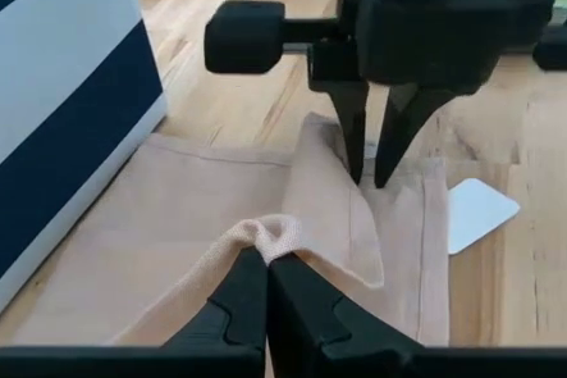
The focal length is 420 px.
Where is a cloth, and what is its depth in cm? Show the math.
Pixel: (145, 263)
Edges: (76, 230), (446, 230)
Apparent size = 446 - 76 = 370 px
Actual size ≈ 25.0 cm
Depth = focal length × actual size / apparent size = 420 × 25.0 / 370 = 28.4 cm
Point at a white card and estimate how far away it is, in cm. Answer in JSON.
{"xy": [480, 208], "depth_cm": 23.8}
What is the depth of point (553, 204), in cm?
22.8
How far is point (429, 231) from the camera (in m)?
0.237
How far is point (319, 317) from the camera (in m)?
0.068
